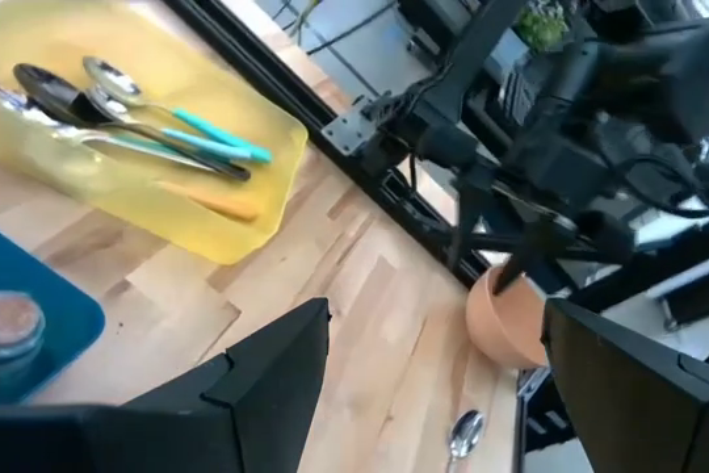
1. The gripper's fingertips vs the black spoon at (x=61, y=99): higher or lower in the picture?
The gripper's fingertips are lower in the picture.
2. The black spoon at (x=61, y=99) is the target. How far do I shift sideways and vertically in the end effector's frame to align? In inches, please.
The alignment correction needed for the black spoon at (x=61, y=99) in the end effector's frame is 11.7 inches to the left and 1.8 inches up.
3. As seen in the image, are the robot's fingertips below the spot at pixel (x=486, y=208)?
Yes.
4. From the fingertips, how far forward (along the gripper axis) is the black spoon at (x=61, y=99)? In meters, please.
The axial distance from the jaws to the black spoon at (x=61, y=99) is 0.274 meters.
